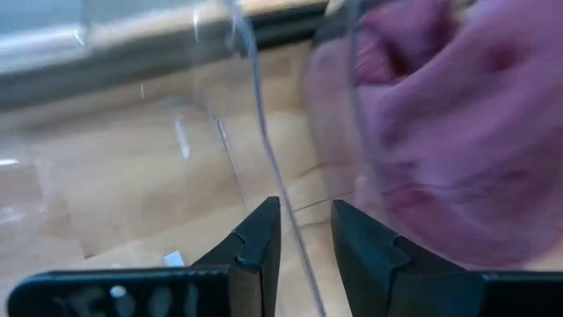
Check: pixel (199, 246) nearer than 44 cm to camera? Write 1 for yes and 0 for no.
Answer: 1
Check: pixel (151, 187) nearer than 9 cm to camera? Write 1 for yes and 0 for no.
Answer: 0
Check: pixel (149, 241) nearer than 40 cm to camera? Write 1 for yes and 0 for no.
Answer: 1
